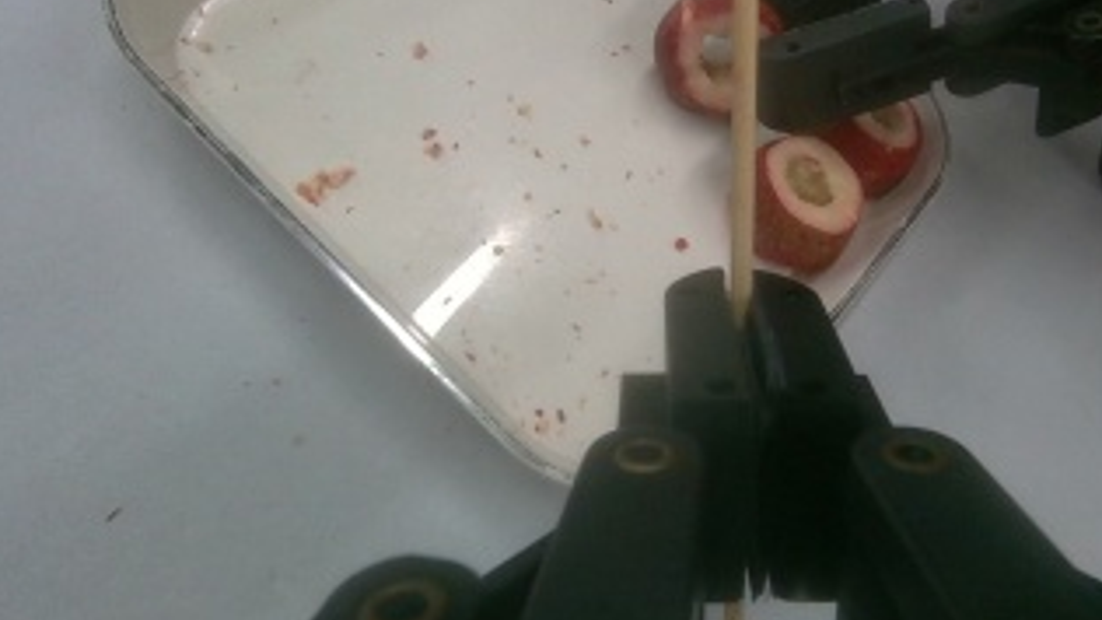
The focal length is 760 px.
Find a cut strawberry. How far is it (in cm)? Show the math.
Pixel: (806, 187)
Opposite edges: (809, 138), (809, 271)
Apparent size = 271 - 138 = 133 px
True size ≈ 3.2 cm
Distance = focal length · true size / apparent size = 760 · 3.2 / 133 = 18.3 cm
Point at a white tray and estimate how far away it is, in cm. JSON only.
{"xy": [386, 22], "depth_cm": 17.2}
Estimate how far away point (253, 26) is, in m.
0.160
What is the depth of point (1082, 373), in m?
0.208
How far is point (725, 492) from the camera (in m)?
0.076
